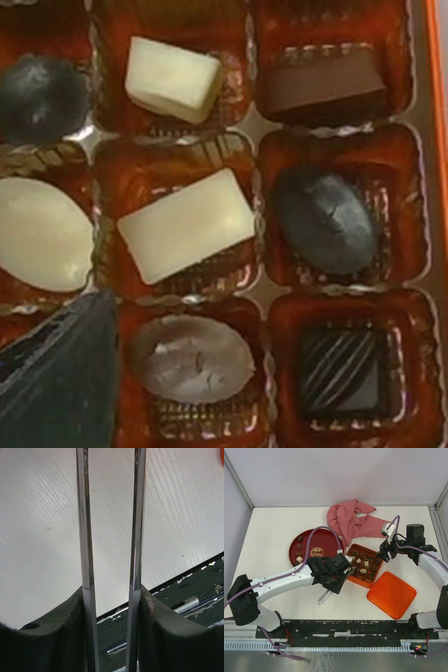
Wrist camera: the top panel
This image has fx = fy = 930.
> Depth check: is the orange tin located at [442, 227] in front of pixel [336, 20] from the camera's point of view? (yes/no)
Yes.
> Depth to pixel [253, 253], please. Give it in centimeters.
26.7
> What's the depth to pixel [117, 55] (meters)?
0.266
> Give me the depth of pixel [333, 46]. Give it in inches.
11.0
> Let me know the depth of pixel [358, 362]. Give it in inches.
10.1
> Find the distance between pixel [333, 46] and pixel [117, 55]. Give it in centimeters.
6.5
